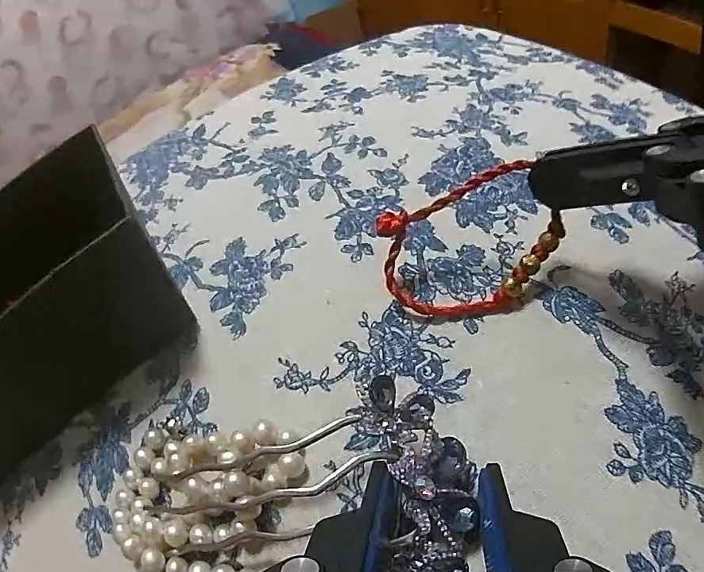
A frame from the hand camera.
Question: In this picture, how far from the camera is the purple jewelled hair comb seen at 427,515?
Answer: That's 11.2 cm.

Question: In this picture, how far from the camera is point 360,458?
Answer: That's 13.7 cm.

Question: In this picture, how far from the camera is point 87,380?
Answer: That's 16.7 cm.

